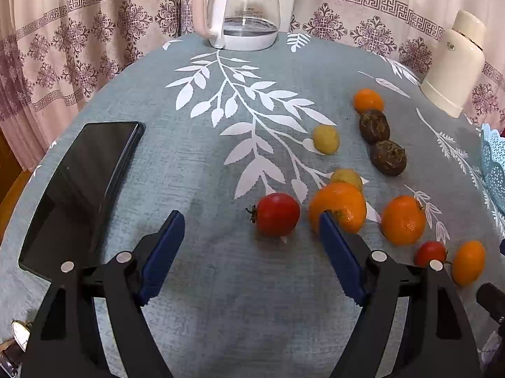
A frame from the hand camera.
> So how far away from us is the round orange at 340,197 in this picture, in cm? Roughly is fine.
about 12 cm
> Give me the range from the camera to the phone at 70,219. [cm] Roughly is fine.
about 11 cm
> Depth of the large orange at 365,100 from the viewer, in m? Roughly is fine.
about 0.23 m
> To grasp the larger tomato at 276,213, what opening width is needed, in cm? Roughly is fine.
about 3 cm
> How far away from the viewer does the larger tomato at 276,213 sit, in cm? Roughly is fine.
about 12 cm
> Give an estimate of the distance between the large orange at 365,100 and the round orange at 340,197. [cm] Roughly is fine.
about 17 cm
